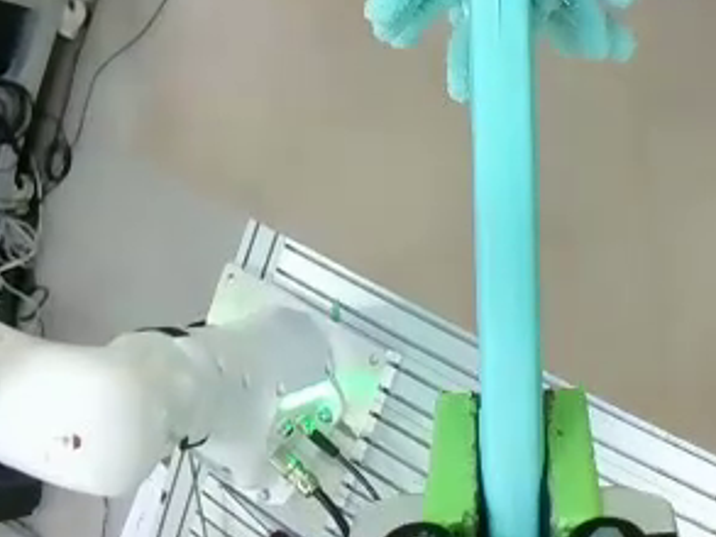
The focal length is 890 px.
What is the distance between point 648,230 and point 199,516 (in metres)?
0.715

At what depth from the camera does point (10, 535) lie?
2440 mm

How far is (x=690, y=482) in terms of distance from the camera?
27.09 inches

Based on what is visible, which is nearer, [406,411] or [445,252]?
[445,252]

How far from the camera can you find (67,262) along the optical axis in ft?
8.244

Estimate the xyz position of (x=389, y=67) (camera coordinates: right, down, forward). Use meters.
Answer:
(0.027, -0.177, 0.773)

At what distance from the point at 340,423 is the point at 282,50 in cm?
39.5

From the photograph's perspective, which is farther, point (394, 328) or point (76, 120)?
point (76, 120)

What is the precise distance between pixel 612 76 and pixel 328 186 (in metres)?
0.285

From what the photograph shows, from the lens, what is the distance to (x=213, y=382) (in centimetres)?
81.6

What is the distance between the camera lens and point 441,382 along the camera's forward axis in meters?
0.916

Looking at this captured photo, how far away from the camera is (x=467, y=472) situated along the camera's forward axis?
0.407ft

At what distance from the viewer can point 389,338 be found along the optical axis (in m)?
0.950

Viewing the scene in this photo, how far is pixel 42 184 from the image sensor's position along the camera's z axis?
8.405 ft

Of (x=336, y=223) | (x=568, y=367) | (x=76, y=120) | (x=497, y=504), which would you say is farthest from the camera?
(x=76, y=120)

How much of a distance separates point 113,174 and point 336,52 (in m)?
1.702

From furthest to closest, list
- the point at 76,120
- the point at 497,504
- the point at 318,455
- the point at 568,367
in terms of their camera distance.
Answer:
the point at 76,120
the point at 318,455
the point at 568,367
the point at 497,504

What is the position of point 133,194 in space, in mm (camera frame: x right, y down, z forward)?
(-602, -192, 2331)

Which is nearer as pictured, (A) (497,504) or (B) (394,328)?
(A) (497,504)

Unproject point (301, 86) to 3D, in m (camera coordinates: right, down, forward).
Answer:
(-0.055, -0.172, 0.836)

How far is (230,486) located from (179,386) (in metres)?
0.345

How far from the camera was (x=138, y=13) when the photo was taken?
231.4 centimetres

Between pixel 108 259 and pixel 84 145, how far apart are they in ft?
1.144
